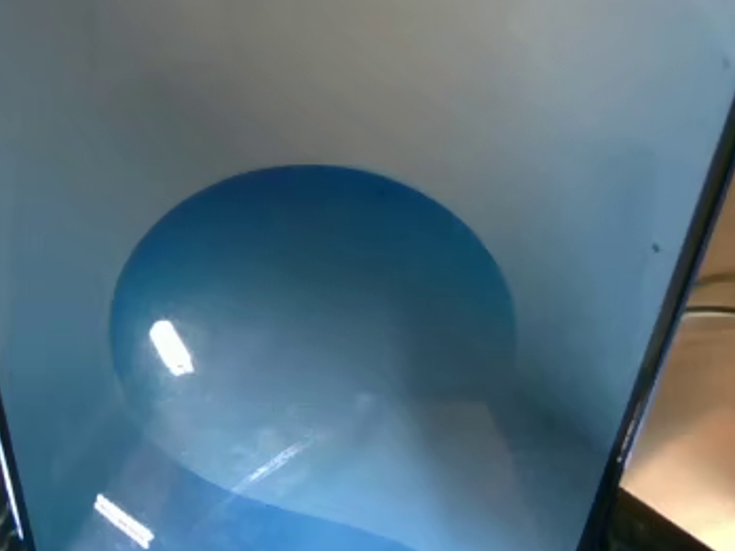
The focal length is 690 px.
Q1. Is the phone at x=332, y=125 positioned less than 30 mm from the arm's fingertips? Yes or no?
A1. No.

